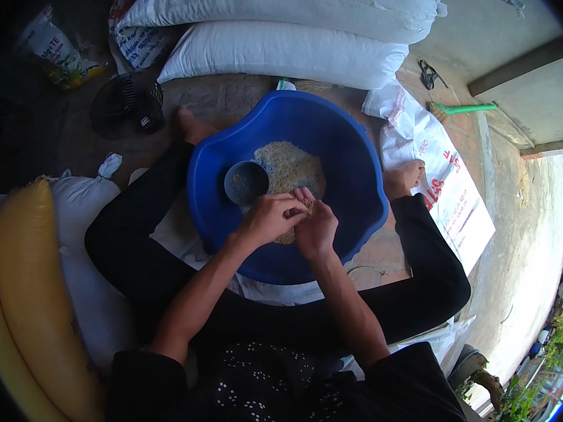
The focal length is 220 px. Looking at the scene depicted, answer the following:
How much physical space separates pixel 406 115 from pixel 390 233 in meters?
0.420

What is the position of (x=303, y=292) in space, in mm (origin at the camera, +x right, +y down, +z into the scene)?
(71, 265, 668)

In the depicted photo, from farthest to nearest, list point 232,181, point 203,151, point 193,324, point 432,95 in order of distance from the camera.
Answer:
1. point 432,95
2. point 232,181
3. point 203,151
4. point 193,324

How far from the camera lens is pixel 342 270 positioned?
15.62 inches

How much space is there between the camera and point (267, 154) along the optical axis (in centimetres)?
63.8

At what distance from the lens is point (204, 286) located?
0.345 metres

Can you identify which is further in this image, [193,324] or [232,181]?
[232,181]

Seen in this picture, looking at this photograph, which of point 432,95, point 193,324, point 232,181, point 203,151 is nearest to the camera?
point 193,324

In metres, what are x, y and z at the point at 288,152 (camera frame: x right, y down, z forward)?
(0.020, -0.179, 0.643)

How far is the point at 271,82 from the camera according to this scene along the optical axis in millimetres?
677

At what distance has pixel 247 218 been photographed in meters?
0.412

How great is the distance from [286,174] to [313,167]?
8.4 centimetres

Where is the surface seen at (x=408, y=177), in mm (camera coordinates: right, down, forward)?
(402, -107, 597)

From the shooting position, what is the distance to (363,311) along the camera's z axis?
0.357 meters

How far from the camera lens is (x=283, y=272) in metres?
0.485

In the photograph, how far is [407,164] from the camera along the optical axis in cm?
63.9

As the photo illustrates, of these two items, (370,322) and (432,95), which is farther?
(432,95)

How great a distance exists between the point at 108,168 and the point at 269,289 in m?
0.650

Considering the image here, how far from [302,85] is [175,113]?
0.433m

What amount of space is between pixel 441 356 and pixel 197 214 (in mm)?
1317

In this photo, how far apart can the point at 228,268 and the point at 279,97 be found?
1.290ft

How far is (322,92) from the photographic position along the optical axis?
661 millimetres
